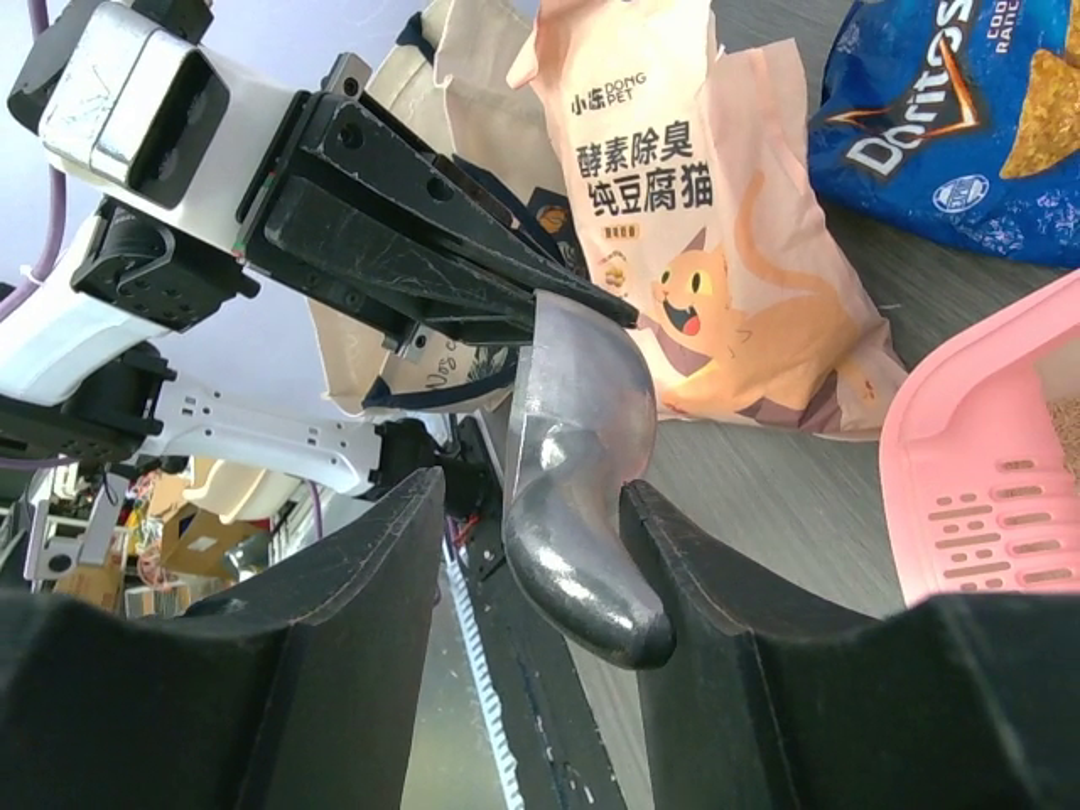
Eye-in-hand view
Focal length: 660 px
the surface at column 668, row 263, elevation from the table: 13 cm.
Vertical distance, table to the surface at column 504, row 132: 19 cm.
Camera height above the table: 43 cm.
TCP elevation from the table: 33 cm.
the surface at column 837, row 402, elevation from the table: 5 cm.
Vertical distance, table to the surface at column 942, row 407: 10 cm.
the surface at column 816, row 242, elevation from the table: 10 cm.
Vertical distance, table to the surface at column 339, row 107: 38 cm.
